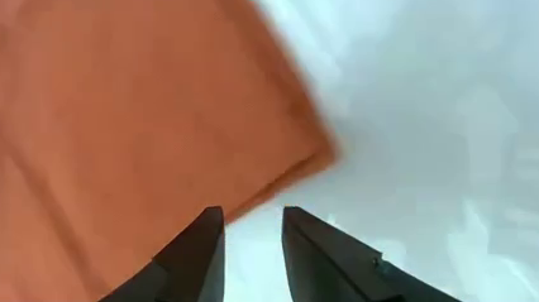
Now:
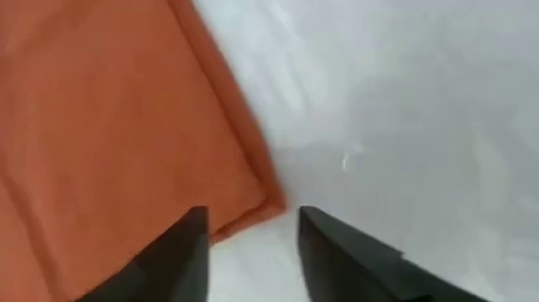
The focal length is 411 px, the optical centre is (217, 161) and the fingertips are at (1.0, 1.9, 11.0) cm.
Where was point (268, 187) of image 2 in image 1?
[316, 138]
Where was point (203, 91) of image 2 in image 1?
[233, 39]
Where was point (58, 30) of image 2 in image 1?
out of view
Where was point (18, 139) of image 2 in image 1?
[28, 115]
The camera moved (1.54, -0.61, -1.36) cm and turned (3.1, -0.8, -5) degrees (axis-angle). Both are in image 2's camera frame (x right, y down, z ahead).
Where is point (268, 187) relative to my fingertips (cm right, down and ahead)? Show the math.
Match in image 1: (316, 138)
Lens distortion: small
Without the rotation = (316, 138) rotated by (-3.1, 0.8, 5) degrees = (323, 169)
Disparity in x = 323 - 268 = 55 px
Pixels from centre = 323 - 217 = 106 px
Depth = (focal length * move right - pixels from centre * move ahead) / disparity = (411 * 1.54 - 106 * (-1.36)) / 55 = (632.94 - (-144.16)) / 55 = 777.1 / 55 = 14.1 cm
Right of the camera = (x - centre x) * depth / focal length = (268 - 217) * 14.1 / 411 = 1.7 cm
Down from the camera = (y - centre y) * depth / focal length = (187 - 161) * 14.1 / 411 = 0.9 cm
Offset = (right, down, depth) - fingertips = (1.7, 0.9, 14.1) - (1.0, 1.9, 11.0) = (0.7, -1.0, 3.1) cm
Between the fingers? no
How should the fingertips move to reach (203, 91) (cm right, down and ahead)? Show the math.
Match in image 1: (233, 39)
Lens distortion: small
Without the rotation = (233, 39) rotated by (-3.1, 0.8, 5) degrees = (248, 65)
Disparity in x = 248 - 203 = 45 px
Pixels from centre = 248 - 217 = 31 px
Depth = (focal length * move right - pixels from centre * move ahead) / disparity = (411 * 1.54 - 31 * (-1.36)) / 45 = (632.94 - (-42.16)) / 45 = 675.1 / 45 = 15.0 cm
Right of the camera = (x - centre x) * depth / focal length = (203 - 217) * 15.0 / 411 = -0.5 cm
Down from the camera = (y - centre y) * depth / focal length = (91 - 161) * 15.0 / 411 = -2.6 cm
Offset = (right, down, depth) - fingertips = (-0.5, -2.6, 15.0) - (1.0, 1.9, 11.0) = (-1.5, -4.5, 4.0) cm
Between the fingers? no
